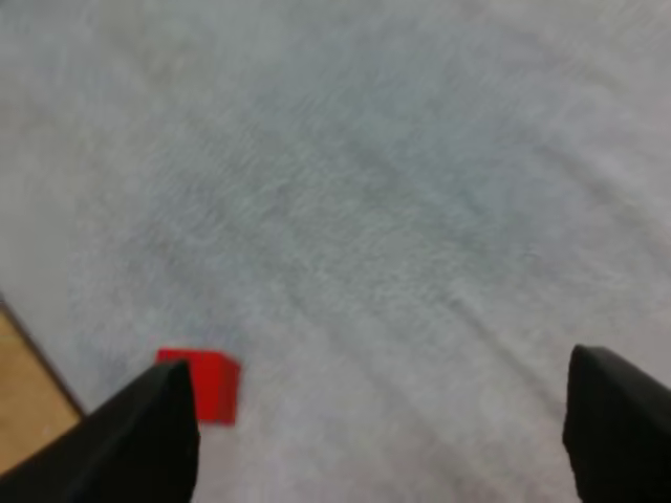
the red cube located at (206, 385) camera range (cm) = 36.8
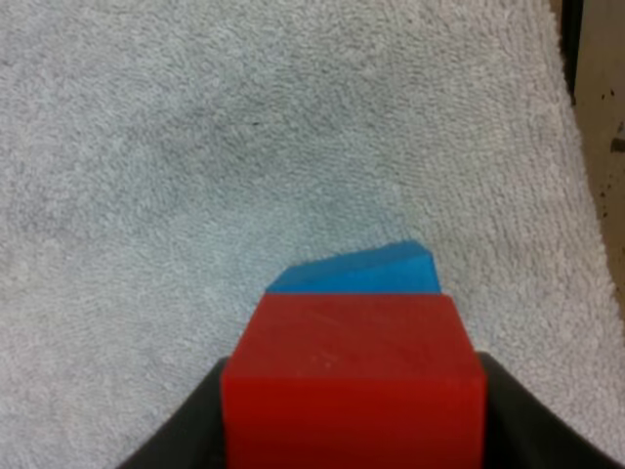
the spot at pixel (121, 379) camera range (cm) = 18.8
